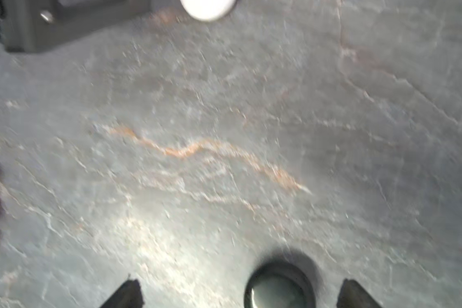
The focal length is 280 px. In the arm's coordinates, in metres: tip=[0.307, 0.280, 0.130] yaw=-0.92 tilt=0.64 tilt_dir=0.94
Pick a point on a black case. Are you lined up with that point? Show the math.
Black case: pixel (280, 302)
Going straight down, the gripper lands at: (268, 232)
Offset right in the picture ≈ 0.009 m
Offset up in the picture ≈ -0.039 m
Picture right, in the arm's axes = (cos(yaw), sin(yaw)) = (cos(-0.92), sin(-0.92)) = (0.606, -0.796)
Picture up, in the arm's axes = (-sin(yaw), cos(yaw)) = (0.796, 0.606)
Move = offset right × picture right + offset up × picture up = 0.009 × (0.606, -0.796) + (-0.039) × (0.796, 0.606) = (-0.026, -0.031) m
Target = tip + move = (0.307, 0.280) + (-0.026, -0.031) = (0.281, 0.249) m
Distance to move = √((-0.026)² + (-0.031)²) = 0.040 m
Lined up (within 0.02 m)? 0.040 ≥ 0.02, so no
